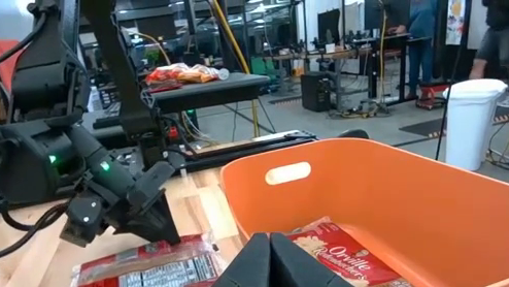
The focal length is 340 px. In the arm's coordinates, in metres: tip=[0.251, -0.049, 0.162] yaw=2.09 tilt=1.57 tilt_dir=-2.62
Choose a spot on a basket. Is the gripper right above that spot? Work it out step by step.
Basket: at (448, 216)
Where the gripper would land: below the picture
Gap right in the picture ≈ 0.164 m
Gap up in the picture ≈ 0.175 m
Picture right, in the arm's axes = (cos(yaw), sin(yaw)) = (cos(2.09), sin(2.09)) = (-0.496, 0.868)
Picture up, in the arm's axes = (-sin(yaw), cos(yaw)) = (-0.868, -0.496)
Move = gap right × picture right + gap up × picture up = 0.164 × (-0.496, 0.868) + 0.175 × (-0.868, -0.496) = (-0.233, 0.056) m
Target = tip + move = (0.251, -0.049) + (-0.233, 0.056) = (0.018, 0.007) m
Length of the move = √((-0.233)² + 0.056²) = 0.240 m
Lined up (within 0.02 m)? 0.240 ≥ 0.02, so no
